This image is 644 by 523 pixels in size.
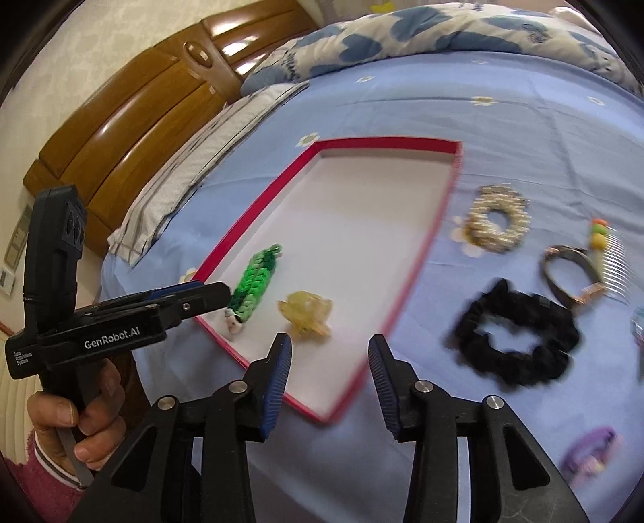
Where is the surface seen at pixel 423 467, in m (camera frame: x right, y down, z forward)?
(0.024, 0.048, 0.045)

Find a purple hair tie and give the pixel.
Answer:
(590, 450)

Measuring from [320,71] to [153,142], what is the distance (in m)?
0.68

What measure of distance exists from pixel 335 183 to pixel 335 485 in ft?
0.99

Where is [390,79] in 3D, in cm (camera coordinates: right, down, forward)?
(15.0, -46.8, 43.8)

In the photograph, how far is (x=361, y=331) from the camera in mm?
175

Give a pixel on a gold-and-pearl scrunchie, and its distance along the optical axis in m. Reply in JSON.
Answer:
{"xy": [497, 225], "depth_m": 0.174}

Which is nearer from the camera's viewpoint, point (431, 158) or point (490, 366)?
point (490, 366)

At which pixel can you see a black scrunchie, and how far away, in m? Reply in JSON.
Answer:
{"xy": [519, 342], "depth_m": 0.124}

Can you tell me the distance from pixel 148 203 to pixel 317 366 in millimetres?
575

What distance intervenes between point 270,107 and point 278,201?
0.52 m

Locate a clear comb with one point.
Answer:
(616, 261)

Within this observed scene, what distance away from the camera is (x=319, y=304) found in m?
0.17

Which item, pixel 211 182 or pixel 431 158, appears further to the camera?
pixel 211 182

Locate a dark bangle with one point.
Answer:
(566, 273)

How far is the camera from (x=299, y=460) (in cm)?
13.3

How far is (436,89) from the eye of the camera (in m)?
0.34

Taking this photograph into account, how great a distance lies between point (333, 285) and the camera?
209 mm

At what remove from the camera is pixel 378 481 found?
10.9cm

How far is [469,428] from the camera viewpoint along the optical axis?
0.06 meters

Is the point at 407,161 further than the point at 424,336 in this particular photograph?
Yes

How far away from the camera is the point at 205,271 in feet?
0.85
